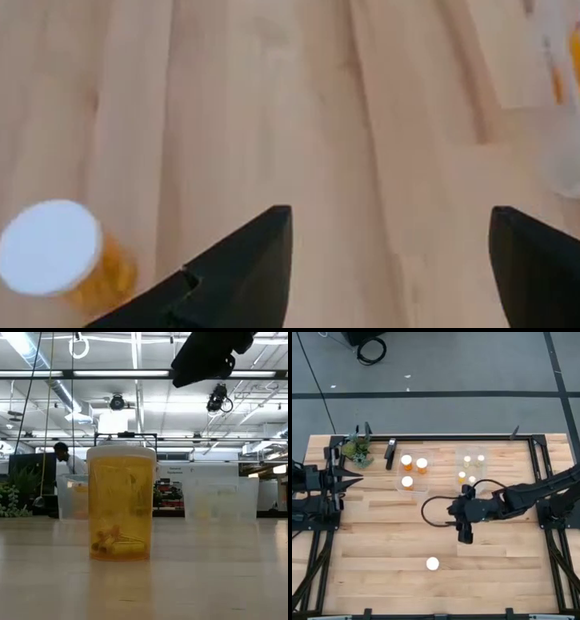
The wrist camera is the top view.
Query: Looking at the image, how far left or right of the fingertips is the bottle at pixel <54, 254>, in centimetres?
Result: Should be 14.7 centimetres to the left.
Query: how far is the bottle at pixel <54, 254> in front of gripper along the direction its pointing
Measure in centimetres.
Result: Estimated 10.0 centimetres.
